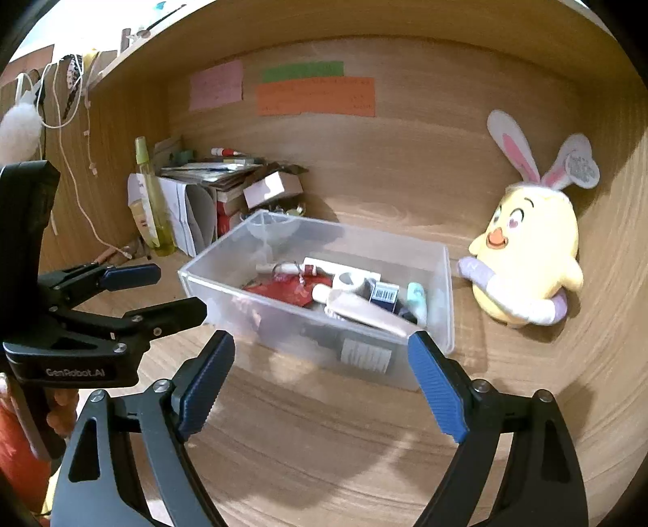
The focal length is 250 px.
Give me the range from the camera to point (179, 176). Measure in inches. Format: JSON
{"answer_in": 13.9}
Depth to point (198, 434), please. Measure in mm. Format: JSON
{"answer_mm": 164}
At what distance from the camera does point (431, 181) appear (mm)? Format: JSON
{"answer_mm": 331}
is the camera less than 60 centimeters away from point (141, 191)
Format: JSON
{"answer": true}
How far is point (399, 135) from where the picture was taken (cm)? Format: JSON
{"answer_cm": 31.4}
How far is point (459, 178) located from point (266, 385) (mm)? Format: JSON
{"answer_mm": 365}
